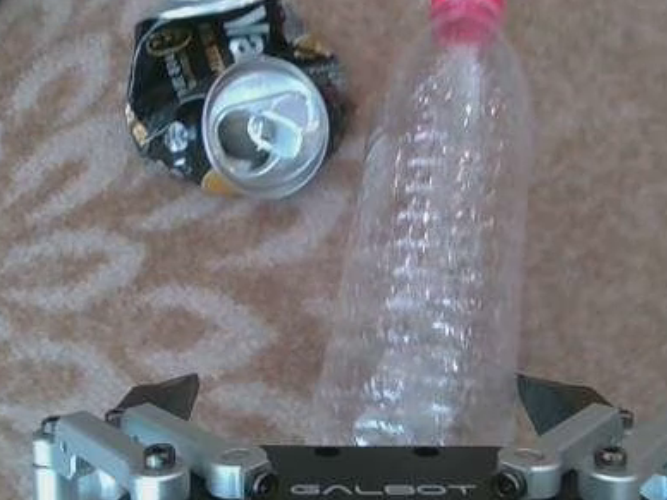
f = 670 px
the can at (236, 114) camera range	26.7 centimetres
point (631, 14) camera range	35.5 centimetres
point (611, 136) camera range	31.7 centimetres
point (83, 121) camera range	30.1 centimetres
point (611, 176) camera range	30.7 centimetres
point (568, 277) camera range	28.2 centimetres
